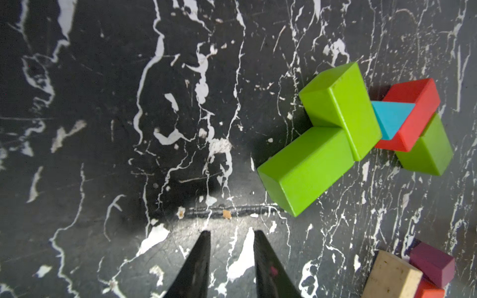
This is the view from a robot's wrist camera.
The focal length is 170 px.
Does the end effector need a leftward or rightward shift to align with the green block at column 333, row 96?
Right, that's it.
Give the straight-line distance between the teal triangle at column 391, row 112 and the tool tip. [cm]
Approximately 14.6 cm.
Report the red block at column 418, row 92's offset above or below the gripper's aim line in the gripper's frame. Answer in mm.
The gripper should go 62 mm up.
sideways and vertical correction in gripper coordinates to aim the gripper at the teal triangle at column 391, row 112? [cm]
Go 12.2 cm right and 5.2 cm up.
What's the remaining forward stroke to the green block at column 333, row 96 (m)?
Approx. 0.046 m.
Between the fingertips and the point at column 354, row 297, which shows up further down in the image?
In the image, the point at column 354, row 297 appears further down.
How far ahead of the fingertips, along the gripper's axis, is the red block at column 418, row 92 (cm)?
The red block at column 418, row 92: 8.5 cm.
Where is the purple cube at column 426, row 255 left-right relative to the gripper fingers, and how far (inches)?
Looks like 9.8 in right.
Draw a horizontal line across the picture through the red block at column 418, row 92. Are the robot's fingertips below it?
Yes.
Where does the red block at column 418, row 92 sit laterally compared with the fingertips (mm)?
Maybe 159 mm right.
